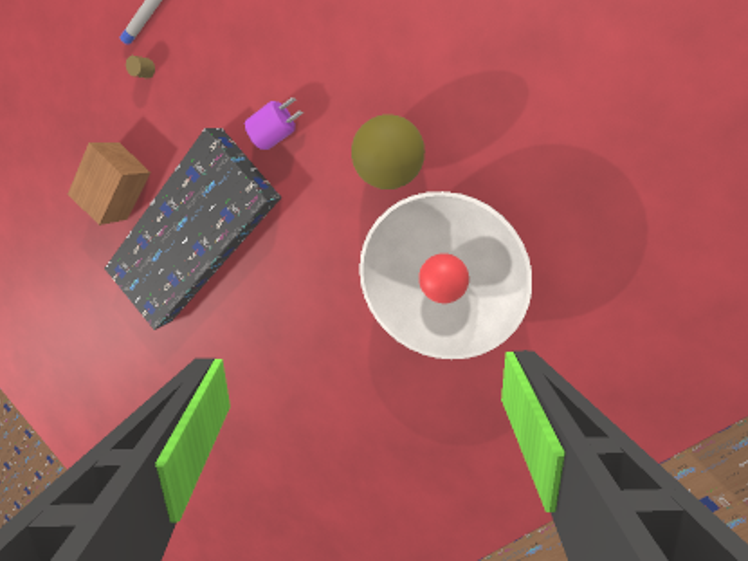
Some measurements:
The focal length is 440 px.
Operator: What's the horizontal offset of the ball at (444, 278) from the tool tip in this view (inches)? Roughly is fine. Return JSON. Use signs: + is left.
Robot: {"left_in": -2}
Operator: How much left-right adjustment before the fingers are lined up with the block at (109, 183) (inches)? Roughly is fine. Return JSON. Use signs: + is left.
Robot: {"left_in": 10}
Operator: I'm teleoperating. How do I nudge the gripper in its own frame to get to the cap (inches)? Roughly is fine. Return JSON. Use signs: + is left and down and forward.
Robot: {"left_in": 9, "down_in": -3, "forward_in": 15}
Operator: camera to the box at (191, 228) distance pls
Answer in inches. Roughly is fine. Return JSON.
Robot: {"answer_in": 17}
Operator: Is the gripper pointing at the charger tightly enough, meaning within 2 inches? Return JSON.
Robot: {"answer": false}
